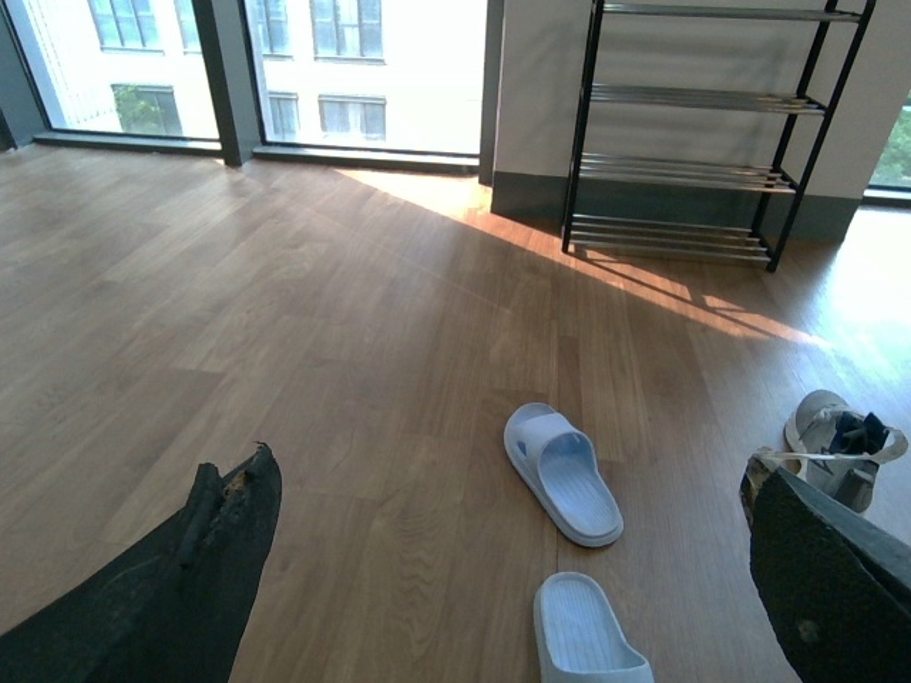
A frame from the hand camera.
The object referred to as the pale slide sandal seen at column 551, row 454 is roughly 22.5 centimetres long.
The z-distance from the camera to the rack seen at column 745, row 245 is 140.0 centimetres.
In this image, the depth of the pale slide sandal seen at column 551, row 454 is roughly 77.8 centimetres.
